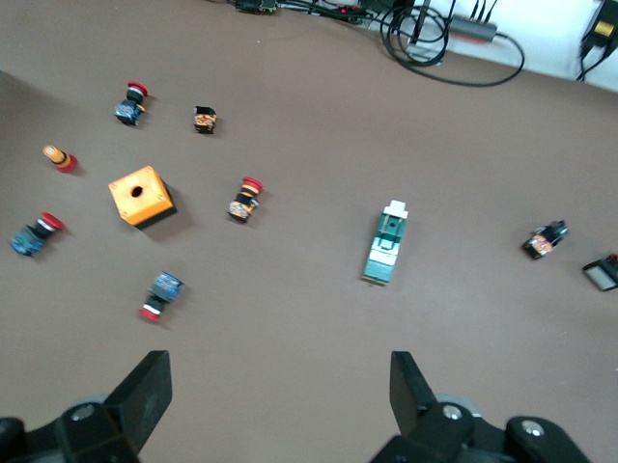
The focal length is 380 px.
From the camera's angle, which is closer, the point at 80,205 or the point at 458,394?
the point at 458,394

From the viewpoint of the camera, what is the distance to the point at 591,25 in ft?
2.639

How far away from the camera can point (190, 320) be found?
63.0cm

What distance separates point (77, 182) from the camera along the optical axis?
0.711m

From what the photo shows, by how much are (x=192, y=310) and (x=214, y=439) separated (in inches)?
8.08

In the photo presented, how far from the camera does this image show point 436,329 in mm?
617

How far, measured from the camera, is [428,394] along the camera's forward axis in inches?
4.62

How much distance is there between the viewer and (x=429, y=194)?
2.264 feet

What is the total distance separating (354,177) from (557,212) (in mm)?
373

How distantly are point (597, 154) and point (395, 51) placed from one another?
44.3 centimetres

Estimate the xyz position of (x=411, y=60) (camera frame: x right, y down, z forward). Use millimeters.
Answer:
(208, -366, 774)

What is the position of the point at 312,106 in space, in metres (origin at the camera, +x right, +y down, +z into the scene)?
(0.001, -0.260, 0.751)

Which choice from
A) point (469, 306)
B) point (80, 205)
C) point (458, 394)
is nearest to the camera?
point (458, 394)

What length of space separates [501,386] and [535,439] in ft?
1.918

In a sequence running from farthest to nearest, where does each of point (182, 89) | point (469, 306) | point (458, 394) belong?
point (182, 89)
point (469, 306)
point (458, 394)

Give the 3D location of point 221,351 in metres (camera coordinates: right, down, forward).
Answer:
(-0.148, 0.191, 0.614)

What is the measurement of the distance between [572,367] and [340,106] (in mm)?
613

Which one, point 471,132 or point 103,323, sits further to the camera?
point 471,132

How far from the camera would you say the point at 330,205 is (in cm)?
68.6

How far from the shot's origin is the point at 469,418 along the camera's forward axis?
0.103 meters

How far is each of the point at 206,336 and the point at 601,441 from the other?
63.1cm

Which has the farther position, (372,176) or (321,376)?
(372,176)

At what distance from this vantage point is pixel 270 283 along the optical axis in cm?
64.6
